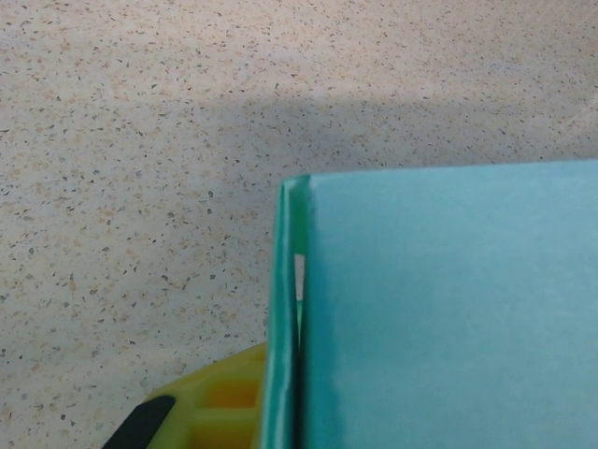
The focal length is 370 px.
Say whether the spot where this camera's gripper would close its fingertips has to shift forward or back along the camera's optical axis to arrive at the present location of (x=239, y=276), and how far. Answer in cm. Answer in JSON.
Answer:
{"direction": "forward", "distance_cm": 11.5}

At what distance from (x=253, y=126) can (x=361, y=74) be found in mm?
107

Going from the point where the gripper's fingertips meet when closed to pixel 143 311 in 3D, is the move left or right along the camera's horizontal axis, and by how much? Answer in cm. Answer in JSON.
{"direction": "left", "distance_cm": 8.3}

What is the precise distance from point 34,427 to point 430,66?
36.1 centimetres

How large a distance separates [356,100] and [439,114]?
0.07 metres

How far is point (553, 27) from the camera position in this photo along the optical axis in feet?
1.25

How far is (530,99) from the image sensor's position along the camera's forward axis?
326mm

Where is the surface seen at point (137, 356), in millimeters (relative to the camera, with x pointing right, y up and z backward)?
(-81, -67, -181)

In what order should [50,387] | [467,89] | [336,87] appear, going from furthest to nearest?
1. [467,89]
2. [336,87]
3. [50,387]

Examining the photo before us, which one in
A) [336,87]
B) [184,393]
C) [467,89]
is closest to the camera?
[184,393]

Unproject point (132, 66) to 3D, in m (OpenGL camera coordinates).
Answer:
(-0.116, 0.109, -0.251)

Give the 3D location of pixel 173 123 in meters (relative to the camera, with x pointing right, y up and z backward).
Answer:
(-0.083, 0.067, -0.240)

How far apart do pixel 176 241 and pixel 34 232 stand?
0.07 meters

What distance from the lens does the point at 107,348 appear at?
180 mm

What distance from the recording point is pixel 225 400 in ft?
0.23

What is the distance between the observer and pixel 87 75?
24.1 centimetres

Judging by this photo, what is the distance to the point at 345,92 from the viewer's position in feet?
0.93

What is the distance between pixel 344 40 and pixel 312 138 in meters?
0.11

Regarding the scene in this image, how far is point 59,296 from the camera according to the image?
0.18m

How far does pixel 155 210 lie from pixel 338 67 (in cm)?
18.3

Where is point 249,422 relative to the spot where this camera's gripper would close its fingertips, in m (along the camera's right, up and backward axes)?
(-0.009, 0.003, 0.036)

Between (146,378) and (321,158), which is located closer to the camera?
(146,378)

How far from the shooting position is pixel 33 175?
0.679 ft

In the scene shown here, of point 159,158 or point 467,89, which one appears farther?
point 467,89

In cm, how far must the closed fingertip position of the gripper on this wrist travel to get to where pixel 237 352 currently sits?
11.0

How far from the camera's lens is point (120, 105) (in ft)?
0.78
